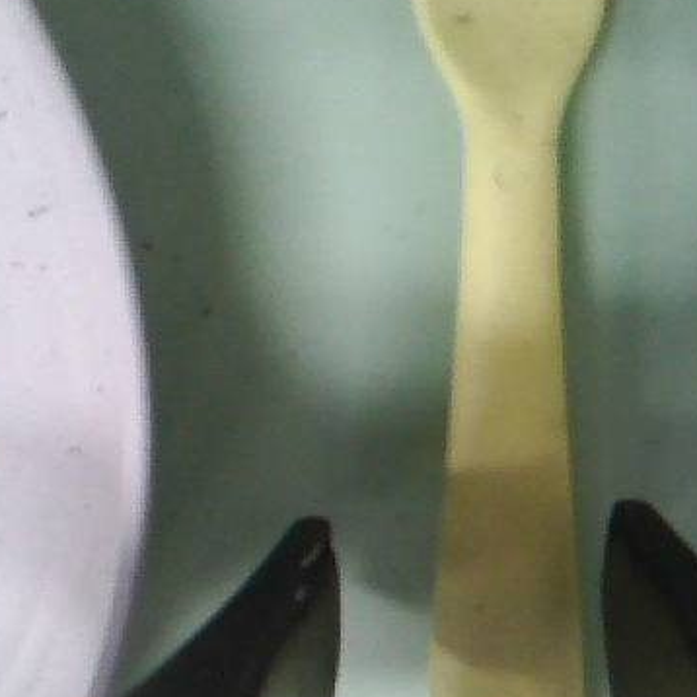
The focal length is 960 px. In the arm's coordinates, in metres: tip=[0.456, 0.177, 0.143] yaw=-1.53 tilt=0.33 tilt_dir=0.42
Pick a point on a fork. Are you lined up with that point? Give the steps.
Fork: pixel (509, 365)
Going straight down, the gripper lands at: (501, 557)
Offset right in the picture ≈ 0.001 m
Offset up in the picture ≈ 0.026 m
Picture right, in the arm's axes = (cos(yaw), sin(yaw)) = (cos(-1.53), sin(-1.53)) = (0.041, -0.999)
Picture up, in the arm's axes = (-sin(yaw), cos(yaw)) = (0.999, 0.041)
Move = offset right × picture right + offset up × picture up = 0.001 × (0.041, -0.999) + 0.026 × (0.999, 0.041) = (0.026, 0.000) m
Goal = tip + move = (0.456, 0.177) + (0.026, 0.000) = (0.482, 0.177) m
Length of the move = √(0.026² + 0.000²) = 0.026 m
Lined up (within 0.02 m)? 0.026 ≥ 0.02, so no
